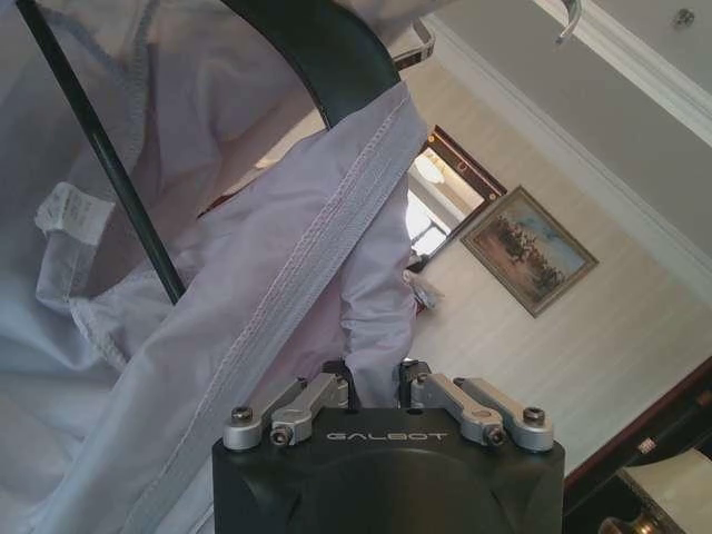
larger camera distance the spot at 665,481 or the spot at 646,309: spot at 646,309
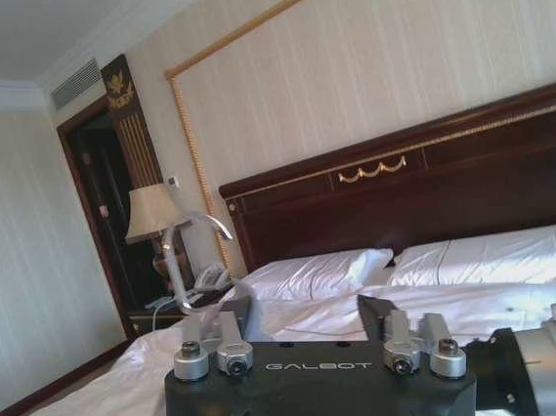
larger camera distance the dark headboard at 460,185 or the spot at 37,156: spot at 37,156
